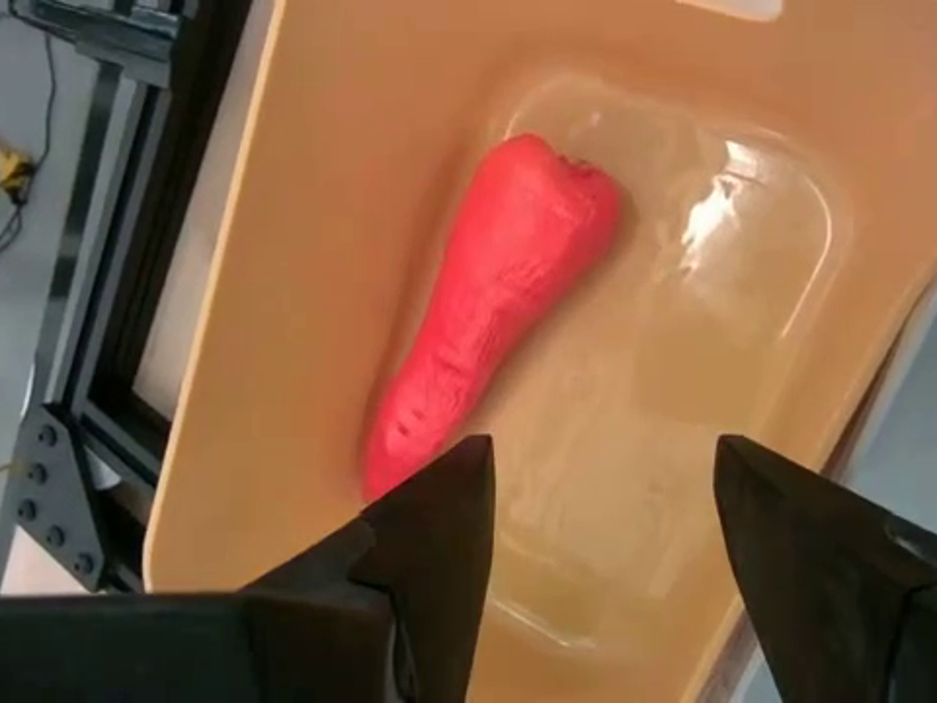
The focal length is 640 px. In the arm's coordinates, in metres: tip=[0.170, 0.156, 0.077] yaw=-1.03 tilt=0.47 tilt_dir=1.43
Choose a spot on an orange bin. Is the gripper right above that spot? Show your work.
Orange bin: pixel (811, 135)
Where the gripper would land: (688, 407)
Error right in the image ≈ 0.033 m
Error up in the image ≈ 0.074 m
Image right, in the arm's axes = (cos(yaw), sin(yaw)) = (cos(-1.03), sin(-1.03)) = (0.515, -0.857)
Image up, in the arm's axes = (-sin(yaw), cos(yaw)) = (0.857, 0.515)
Move = error right × image right + error up × image up = 0.033 × (0.515, -0.857) + 0.074 × (0.857, 0.515) = (0.080, 0.010) m
New position = tip + move = (0.170, 0.156) + (0.080, 0.010) = (0.250, 0.166) m
Distance to move = √(0.080² + 0.010²) = 0.081 m
Lined up (within 0.02 m)? 0.081 ≥ 0.02, so no
